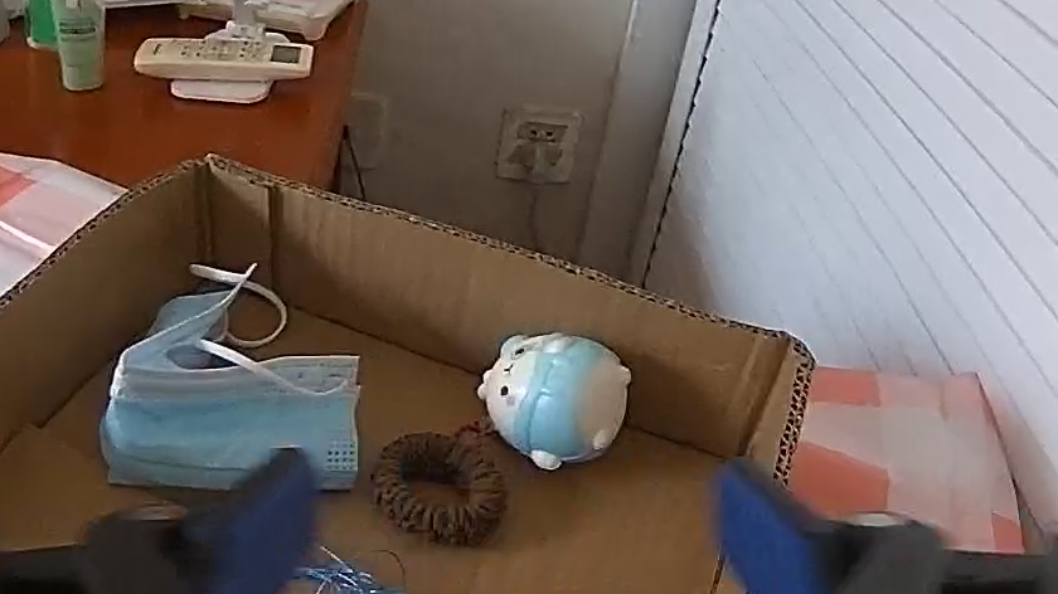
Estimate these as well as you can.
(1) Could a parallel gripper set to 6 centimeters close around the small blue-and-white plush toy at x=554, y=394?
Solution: Yes
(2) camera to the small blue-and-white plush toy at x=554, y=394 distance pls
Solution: The small blue-and-white plush toy at x=554, y=394 sits about 12.3 inches away.
